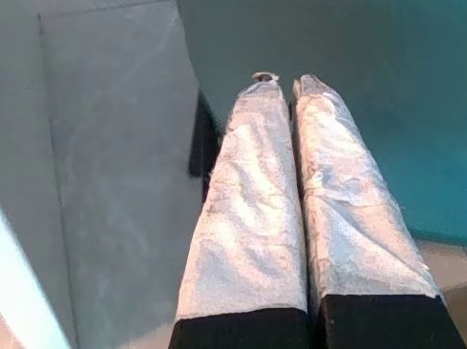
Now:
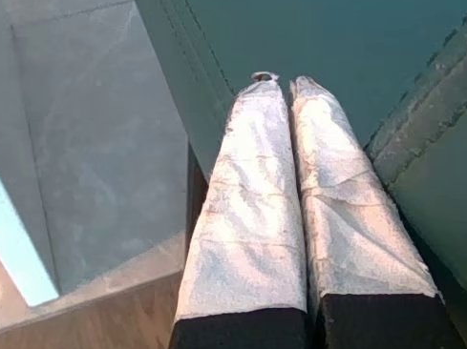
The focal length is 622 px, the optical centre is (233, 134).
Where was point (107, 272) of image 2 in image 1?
[134, 340]
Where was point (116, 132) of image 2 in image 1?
[152, 163]
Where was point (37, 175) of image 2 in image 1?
[60, 210]
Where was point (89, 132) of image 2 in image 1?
[120, 159]
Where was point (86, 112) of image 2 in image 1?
[118, 135]
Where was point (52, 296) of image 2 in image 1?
out of view
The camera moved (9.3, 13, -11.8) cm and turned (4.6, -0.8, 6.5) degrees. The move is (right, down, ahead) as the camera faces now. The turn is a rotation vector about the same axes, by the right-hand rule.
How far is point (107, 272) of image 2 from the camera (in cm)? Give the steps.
Same point in image 1: (134, 340)
Lens distortion: small
With the camera's turn undone = (134, 340) rotated by (-4.6, 0.8, -6.5) degrees = (167, 406)
Disparity in y = 406 − 272 = 134 px
Pixels from centre = 406 − 134 = 272 px
Depth = (focal length × move down − pixels from centre × move ahead) / disparity = (622 × 13 − 272 × (-11.8)) / 134 = (8086 − (-3209.6)) / 134 = 11295.6 / 134 = 84.3 cm
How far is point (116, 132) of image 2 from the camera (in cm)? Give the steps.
Same point in image 1: (152, 163)
Lens distortion: small
With the camera's turn undone = (152, 163) rotated by (-4.6, 0.8, -6.5) degrees = (167, 222)
Disparity in y = 222 − 132 = 90 px
Pixels from centre = 222 − 134 = 88 px
Depth = (focal length × move down − pixels from centre × move ahead) / disparity = (622 × 13 − 88 × (-11.8)) / 90 = (8086 − (-1038.4)) / 90 = 9124.4 / 90 = 101.4 cm
